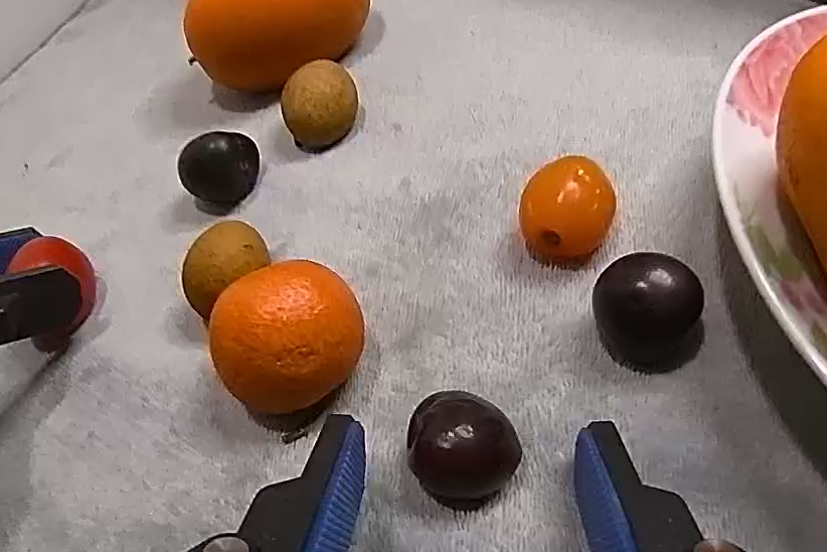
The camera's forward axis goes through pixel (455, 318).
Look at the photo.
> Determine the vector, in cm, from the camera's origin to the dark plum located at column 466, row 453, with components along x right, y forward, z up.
0.1, 11.5, -3.3
